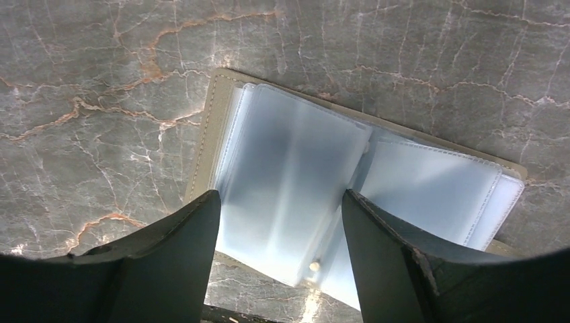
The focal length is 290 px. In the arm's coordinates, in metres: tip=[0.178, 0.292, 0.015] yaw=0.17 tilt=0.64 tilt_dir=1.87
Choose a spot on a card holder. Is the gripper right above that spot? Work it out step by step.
Card holder: at (296, 182)
Where the gripper would land: (281, 195)
Offset right in the image ≈ 0.008 m
Offset up in the image ≈ 0.008 m
Image right, in the arm's axes = (cos(yaw), sin(yaw)) = (cos(0.17), sin(0.17)) = (0.986, 0.169)
Image up, in the arm's axes = (-sin(yaw), cos(yaw)) = (-0.169, 0.986)
Move = offset right × image right + offset up × image up = 0.008 × (0.986, 0.169) + 0.008 × (-0.169, 0.986) = (0.007, 0.009) m
New position = tip + move = (0.178, 0.292) + (0.007, 0.009) = (0.185, 0.301) m
Distance to move = √(0.007² + 0.009²) = 0.011 m
Lined up (within 0.02 m)? 0.011 < 0.02, so yes
